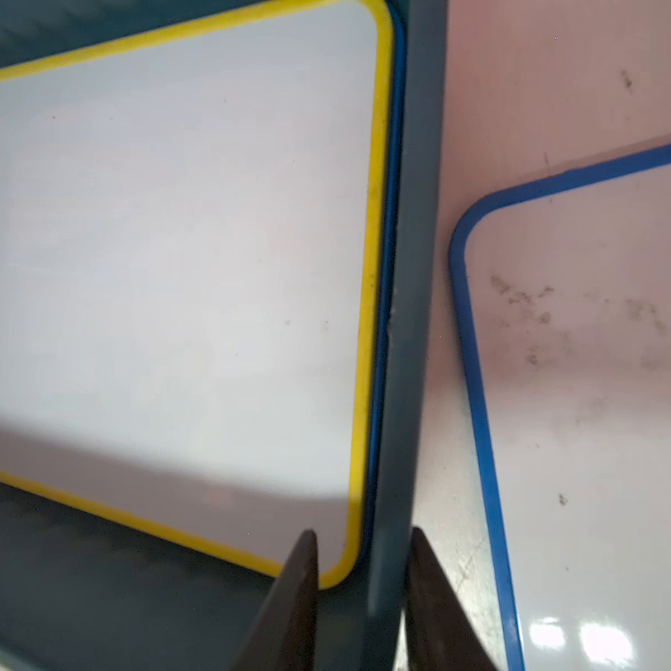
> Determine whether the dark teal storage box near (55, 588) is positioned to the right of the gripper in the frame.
No.
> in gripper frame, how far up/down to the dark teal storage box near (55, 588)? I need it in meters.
0.065 m down.
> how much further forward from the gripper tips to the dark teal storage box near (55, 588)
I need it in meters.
0.030 m.
